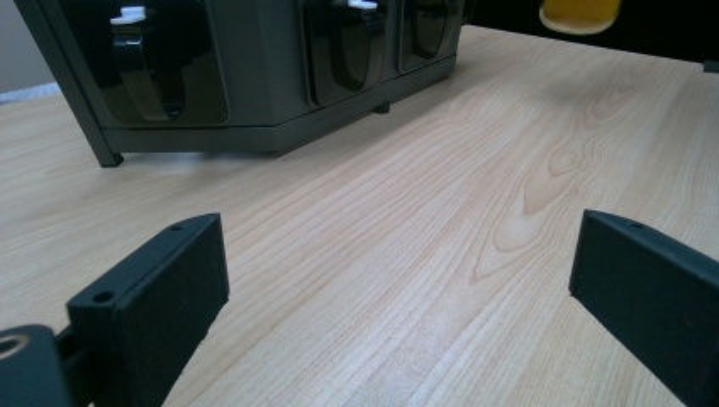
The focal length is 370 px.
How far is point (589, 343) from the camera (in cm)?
16.4
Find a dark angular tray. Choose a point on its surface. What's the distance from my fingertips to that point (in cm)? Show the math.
Where the fingertips would meet: pixel (391, 228), depth: about 11.4 cm
Dark angular tray: pixel (255, 77), depth: about 24.7 cm
Forward = object depth - fingertip depth = 24.7 - 11.4 = 13.3 cm
Right of the fingertips: about -8.0 cm
Down from the fingertips: about -9.3 cm
Straight-line distance = sqrt(forward^2 + right^2 + down^2) = sqrt(13.3^2 + (-8.0)^2 + (-9.3)^2) = 18.1 cm
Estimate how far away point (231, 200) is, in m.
0.249
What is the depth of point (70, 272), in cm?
19.9
